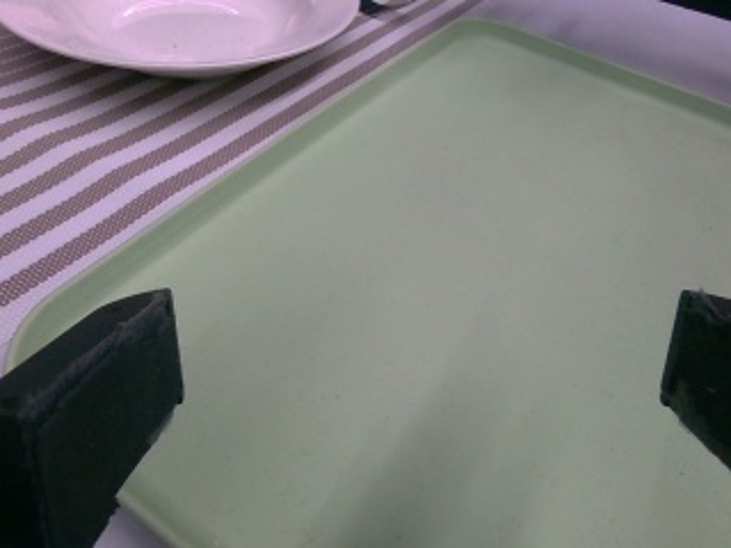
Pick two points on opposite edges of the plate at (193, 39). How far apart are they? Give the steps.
Actual size ≈ 15.2 cm
Edges: (21, 38), (332, 38)
Size in the image = 332 − 21 = 311 px
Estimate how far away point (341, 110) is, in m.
0.277
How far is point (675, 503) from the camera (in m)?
0.161
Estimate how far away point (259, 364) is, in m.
0.177
